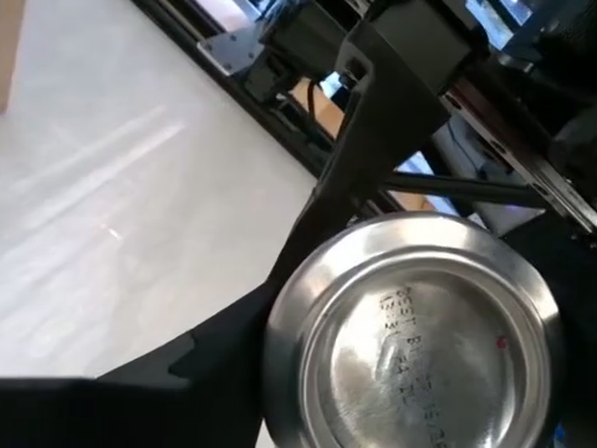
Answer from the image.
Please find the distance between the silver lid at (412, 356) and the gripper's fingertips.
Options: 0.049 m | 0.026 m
0.026 m
